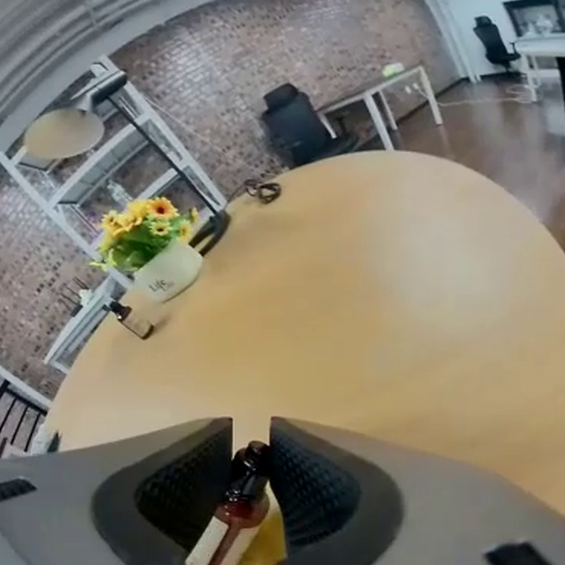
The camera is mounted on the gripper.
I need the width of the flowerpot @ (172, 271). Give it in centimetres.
7.3 cm
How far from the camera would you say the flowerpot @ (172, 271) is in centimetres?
39.3 cm
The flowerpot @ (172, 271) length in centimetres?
12.2 cm
